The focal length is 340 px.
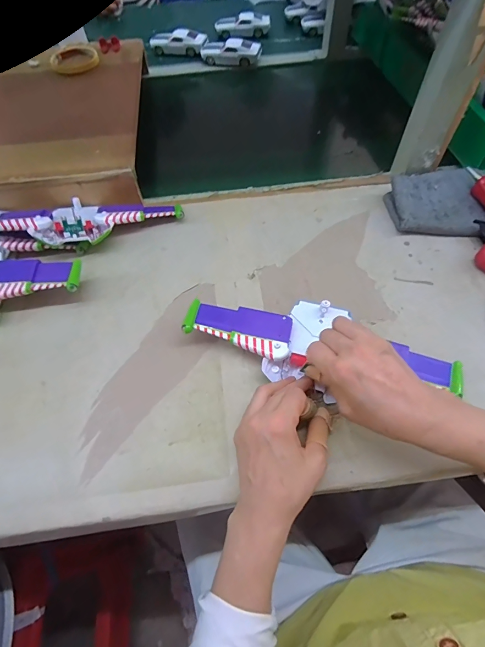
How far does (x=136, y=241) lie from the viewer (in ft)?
1.597

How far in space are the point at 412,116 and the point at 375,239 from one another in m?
0.174

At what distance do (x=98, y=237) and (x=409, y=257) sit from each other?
16.65 inches

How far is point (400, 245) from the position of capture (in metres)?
0.479

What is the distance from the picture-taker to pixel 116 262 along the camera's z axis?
18.63 inches

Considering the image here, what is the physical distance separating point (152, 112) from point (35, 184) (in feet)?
1.245

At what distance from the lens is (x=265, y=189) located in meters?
0.549

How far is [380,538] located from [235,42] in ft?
3.138

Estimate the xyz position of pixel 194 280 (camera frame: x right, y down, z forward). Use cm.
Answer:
(-6.4, -5.7, 45.7)

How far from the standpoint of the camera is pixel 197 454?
1.132 ft

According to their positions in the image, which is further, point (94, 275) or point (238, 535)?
point (94, 275)

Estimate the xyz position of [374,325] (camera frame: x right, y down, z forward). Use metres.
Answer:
(0.160, 0.002, 0.415)

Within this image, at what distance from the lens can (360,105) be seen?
0.846 metres

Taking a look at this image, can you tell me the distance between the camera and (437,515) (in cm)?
44.6

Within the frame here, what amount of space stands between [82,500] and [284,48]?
1.006 meters

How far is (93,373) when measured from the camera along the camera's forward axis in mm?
397

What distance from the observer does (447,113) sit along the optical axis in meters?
0.444

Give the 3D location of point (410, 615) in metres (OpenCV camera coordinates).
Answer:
(0.145, 0.252, 0.297)

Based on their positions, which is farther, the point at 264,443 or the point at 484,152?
the point at 484,152

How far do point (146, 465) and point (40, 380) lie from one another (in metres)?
0.165

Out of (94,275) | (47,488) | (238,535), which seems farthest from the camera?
(94,275)

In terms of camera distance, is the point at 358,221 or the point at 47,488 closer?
the point at 47,488

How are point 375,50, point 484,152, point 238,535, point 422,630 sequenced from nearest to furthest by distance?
point 422,630
point 238,535
point 484,152
point 375,50
